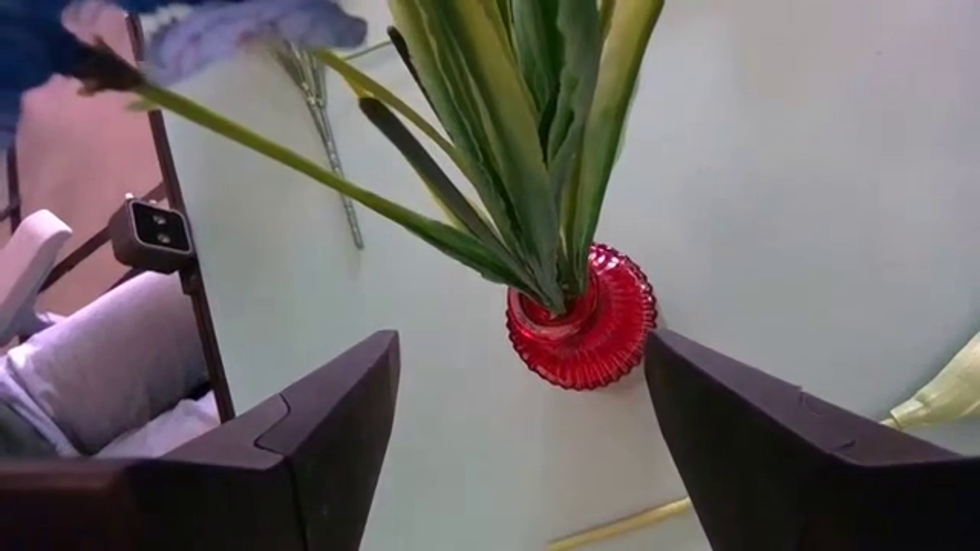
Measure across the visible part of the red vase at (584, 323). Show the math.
True size ~ 5.6 cm
Opposite edges: (521, 357), (652, 287)
Size in pixels = sqrt((652 - 521)**2 + (357 - 287)**2) = 149 px
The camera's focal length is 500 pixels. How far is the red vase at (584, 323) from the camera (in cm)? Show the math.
Distance = focal length * true size / size in pixels = 500 * 5.6 / 149 = 18.8 cm
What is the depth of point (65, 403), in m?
0.65
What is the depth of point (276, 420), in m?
0.07
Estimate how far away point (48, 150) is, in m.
2.17
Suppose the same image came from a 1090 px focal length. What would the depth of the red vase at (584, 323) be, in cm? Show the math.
Distance = focal length * true size / size in pixels = 1090 * 5.6 / 149 = 41.0 cm
